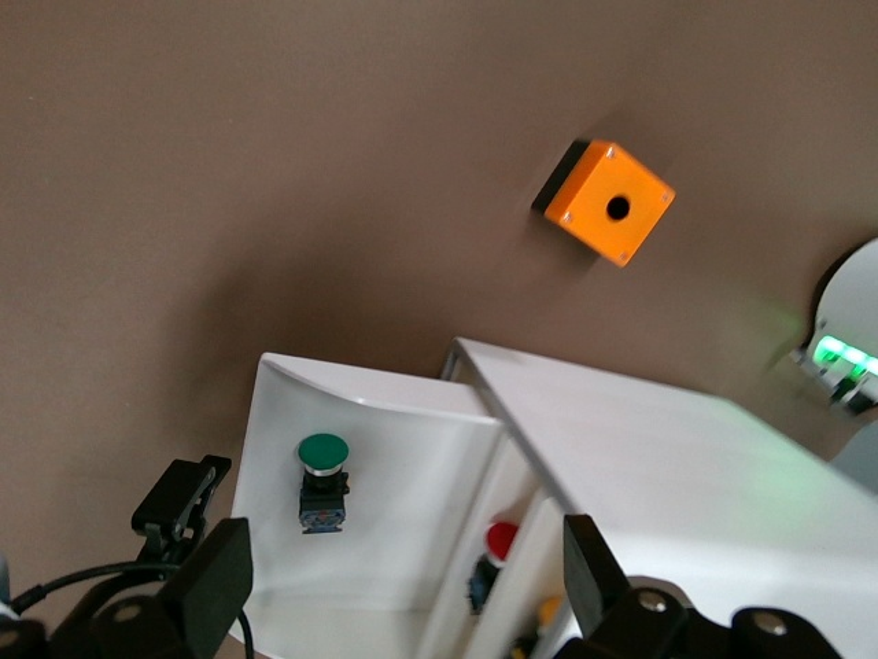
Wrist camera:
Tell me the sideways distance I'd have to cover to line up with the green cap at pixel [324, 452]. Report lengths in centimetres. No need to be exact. Probably 8 cm to the left.
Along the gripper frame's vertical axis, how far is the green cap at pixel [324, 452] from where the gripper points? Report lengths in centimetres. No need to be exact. It's 7 cm down.
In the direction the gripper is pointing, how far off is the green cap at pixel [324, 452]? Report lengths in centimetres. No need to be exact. 25 cm along the approach axis.
